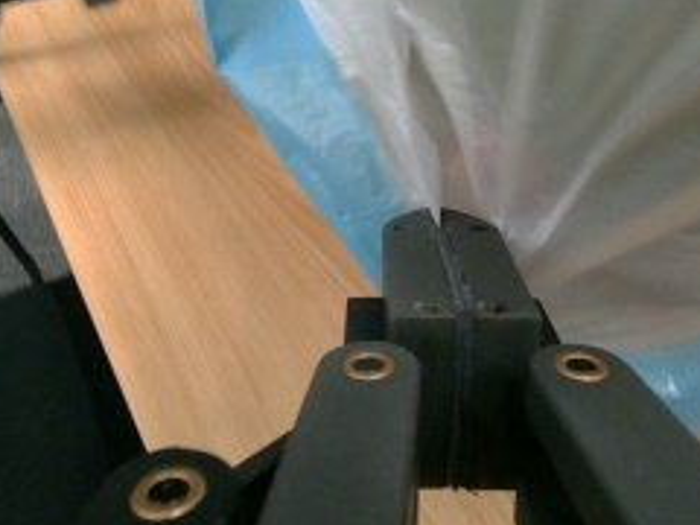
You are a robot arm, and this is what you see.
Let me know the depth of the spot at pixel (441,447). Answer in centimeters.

It's 8.2 cm away.

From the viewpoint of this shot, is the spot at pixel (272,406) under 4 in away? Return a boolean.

false

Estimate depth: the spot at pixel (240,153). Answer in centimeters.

Maybe 29.9 cm.

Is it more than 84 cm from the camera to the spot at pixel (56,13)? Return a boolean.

false

